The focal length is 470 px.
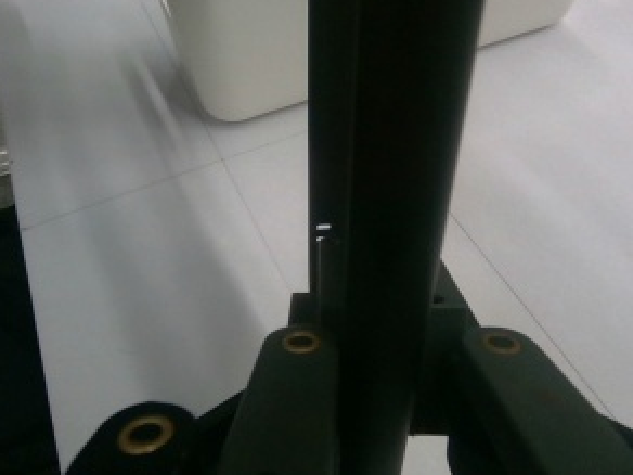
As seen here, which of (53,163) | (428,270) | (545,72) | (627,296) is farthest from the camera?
(545,72)

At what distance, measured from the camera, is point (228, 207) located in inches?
9.73

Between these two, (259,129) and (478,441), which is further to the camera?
(259,129)

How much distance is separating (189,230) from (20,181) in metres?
0.104

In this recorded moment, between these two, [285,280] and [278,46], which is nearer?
[285,280]

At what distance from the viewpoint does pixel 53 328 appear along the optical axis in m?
0.211

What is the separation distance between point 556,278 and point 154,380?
0.187 m

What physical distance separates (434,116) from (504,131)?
0.815ft

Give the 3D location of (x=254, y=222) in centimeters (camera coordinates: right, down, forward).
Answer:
(-3.1, -0.8, 24.2)

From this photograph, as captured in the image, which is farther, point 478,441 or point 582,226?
point 582,226

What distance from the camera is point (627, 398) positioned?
0.615 ft

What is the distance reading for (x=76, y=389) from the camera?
196mm

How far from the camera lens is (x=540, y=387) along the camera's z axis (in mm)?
63

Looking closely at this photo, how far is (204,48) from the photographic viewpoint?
23.7 cm

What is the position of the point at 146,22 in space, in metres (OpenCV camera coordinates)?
(-0.123, -0.155, 0.344)

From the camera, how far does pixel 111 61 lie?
31.9 centimetres

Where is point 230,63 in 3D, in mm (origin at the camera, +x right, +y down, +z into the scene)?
(-44, -89, 244)

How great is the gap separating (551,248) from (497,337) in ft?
0.579

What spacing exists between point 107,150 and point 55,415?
147 millimetres

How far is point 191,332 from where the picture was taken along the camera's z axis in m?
0.209

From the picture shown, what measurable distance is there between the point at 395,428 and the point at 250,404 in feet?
0.097

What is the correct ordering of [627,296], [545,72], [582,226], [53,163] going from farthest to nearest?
[545,72] > [53,163] > [582,226] > [627,296]

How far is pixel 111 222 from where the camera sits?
243mm
